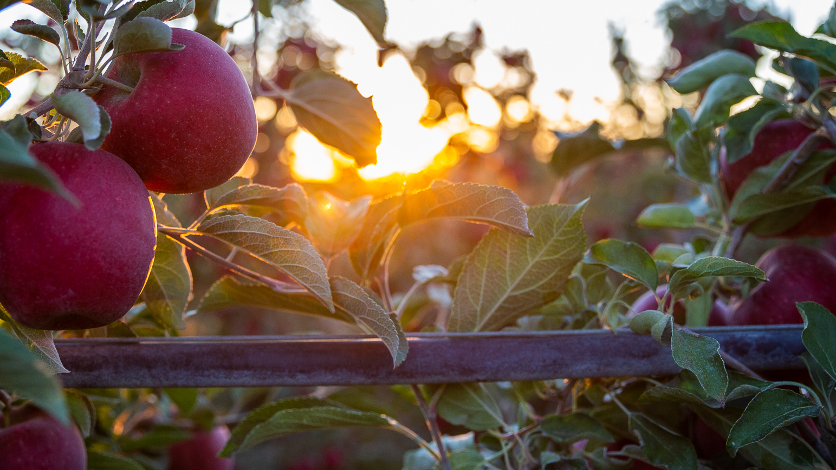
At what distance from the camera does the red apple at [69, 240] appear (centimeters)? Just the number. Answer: 33.8
